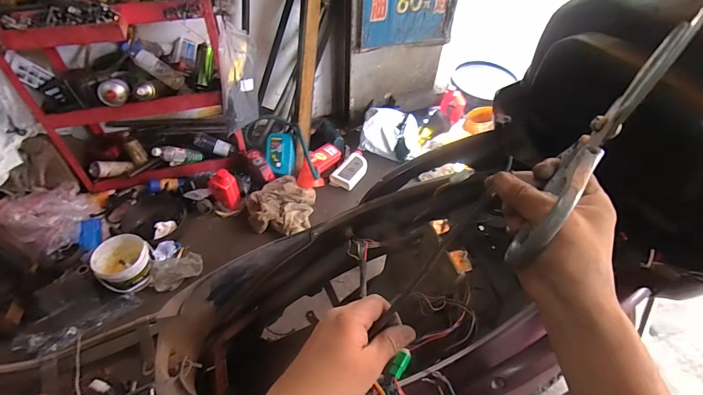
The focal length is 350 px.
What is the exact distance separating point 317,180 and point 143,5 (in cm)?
84.2

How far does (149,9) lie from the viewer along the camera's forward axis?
43.12 inches

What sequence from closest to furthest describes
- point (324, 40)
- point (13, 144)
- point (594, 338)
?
1. point (594, 338)
2. point (13, 144)
3. point (324, 40)

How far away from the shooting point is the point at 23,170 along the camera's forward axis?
3.947ft

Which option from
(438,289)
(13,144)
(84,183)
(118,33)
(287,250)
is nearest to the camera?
(438,289)

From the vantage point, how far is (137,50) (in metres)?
1.23

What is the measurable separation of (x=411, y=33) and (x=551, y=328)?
1632 mm

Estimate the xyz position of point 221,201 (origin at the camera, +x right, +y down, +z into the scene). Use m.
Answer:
(-0.553, 0.017, 1.478)

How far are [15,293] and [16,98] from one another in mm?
639

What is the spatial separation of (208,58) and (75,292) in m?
0.95

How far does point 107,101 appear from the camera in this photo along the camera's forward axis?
1173 millimetres

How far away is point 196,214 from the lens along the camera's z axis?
1454 mm

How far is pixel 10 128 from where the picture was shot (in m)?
1.15

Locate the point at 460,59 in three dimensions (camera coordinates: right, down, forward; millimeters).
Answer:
(644, -814, 2046)

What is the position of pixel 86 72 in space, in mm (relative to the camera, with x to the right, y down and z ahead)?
(-996, -469, 1307)

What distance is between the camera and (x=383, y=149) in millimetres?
1726

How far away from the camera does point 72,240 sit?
4.224 ft

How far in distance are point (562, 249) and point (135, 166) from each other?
160.2 centimetres

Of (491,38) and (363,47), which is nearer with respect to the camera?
(363,47)

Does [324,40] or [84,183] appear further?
[324,40]

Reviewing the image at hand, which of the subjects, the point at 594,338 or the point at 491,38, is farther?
the point at 491,38

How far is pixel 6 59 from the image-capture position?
1.02 m

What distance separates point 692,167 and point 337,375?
0.40m
